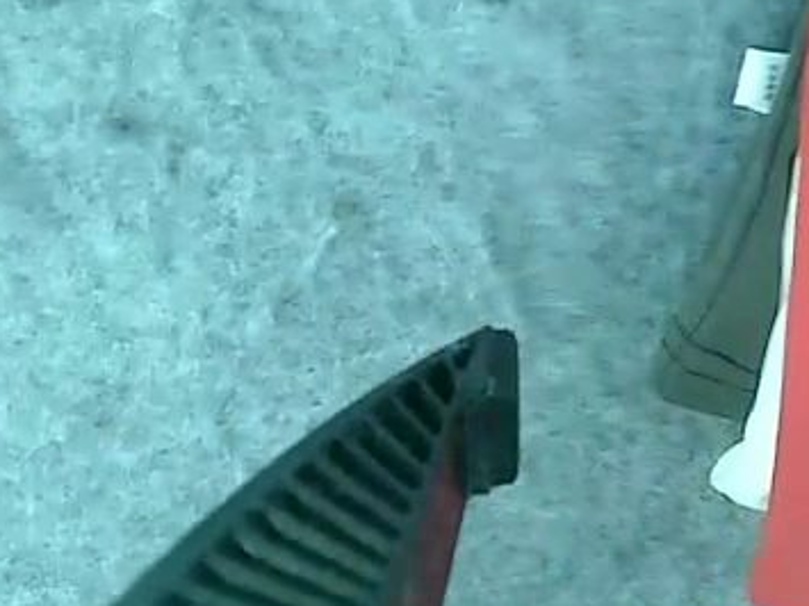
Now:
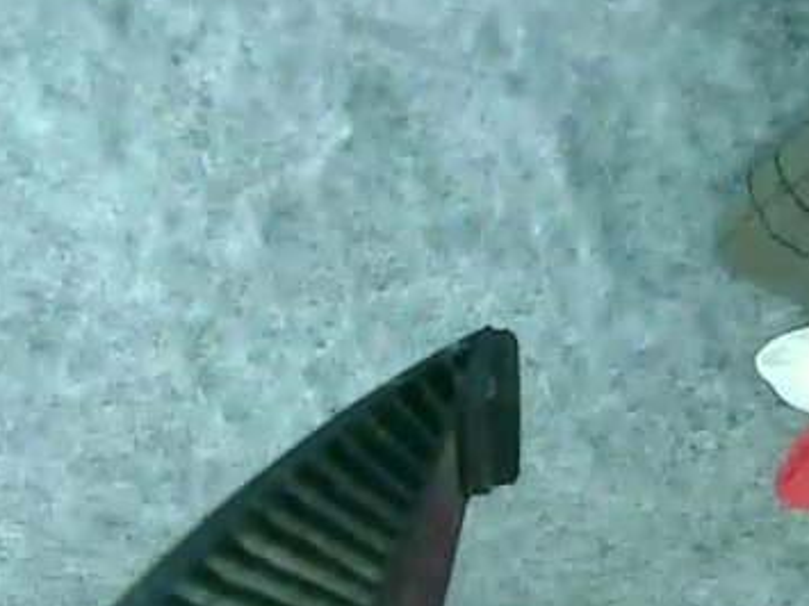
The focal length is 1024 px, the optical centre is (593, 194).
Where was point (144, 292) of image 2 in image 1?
[183, 372]
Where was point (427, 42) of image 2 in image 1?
[386, 169]
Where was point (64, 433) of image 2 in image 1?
[116, 498]
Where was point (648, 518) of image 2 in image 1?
[574, 530]
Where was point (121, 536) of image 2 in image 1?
hidden
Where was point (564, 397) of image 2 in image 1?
hidden
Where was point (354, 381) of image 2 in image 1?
hidden
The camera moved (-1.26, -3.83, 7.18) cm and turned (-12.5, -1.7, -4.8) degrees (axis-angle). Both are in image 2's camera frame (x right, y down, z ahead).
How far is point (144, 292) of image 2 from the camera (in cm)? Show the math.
Match in image 1: (183, 372)
Lens distortion: small
Corrected for the turn = (183, 372) rotated by (12.5, 1.7, 4.8) degrees = (218, 113)
Shift in y = 113 − 292 = -179 px
Pixels from centre = 113 − 194 = -81 px
Depth = (focal length × move down − pixels from centre × move ahead) / shift = (1024 × (-3.83) − (-81) × 7.18) / (-179) = (-3921.92 − (-581.58)) / (-179) = -3340.34 / (-179) = 18.7 cm
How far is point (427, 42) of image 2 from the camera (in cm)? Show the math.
Match in image 1: (386, 169)
Lens distortion: small
Corrected for the turn = (386, 169) rotated by (12.5, 1.7, 4.8) degrees = (424, -75)
Shift in y = -75 − 42 = -117 px
Pixels from centre = -75 − 194 = -269 px
Depth = (focal length × move down − pixels from centre × move ahead) / shift = (1024 × (-3.83) − (-269) × 7.18) / (-117) = (-3921.92 − (-1931.42)) / (-117) = -1990.5 / (-117) = 17.0 cm
